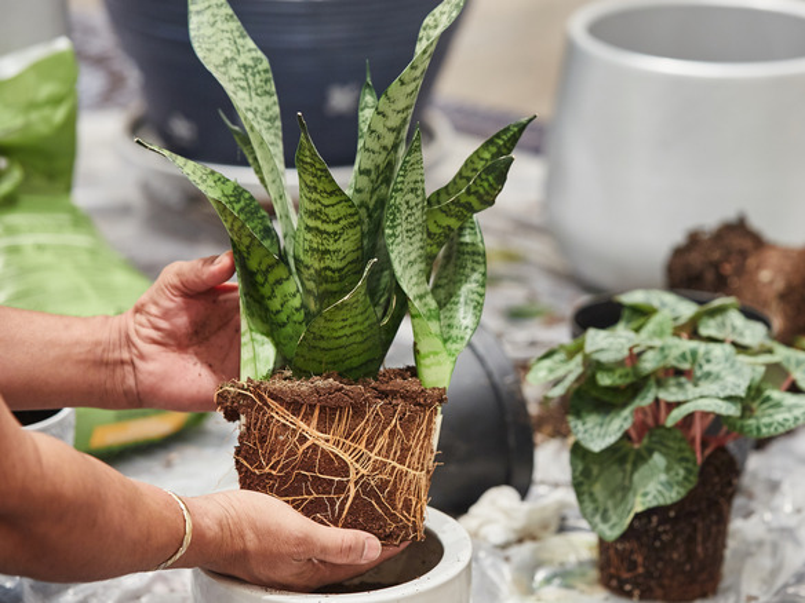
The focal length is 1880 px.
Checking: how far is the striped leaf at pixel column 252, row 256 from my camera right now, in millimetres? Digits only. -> 1149
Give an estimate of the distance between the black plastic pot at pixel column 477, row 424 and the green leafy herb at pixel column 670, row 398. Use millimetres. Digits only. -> 189
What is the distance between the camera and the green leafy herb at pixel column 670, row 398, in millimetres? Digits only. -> 1238
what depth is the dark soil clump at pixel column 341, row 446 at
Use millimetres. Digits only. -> 1123
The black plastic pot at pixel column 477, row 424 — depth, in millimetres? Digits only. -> 1372
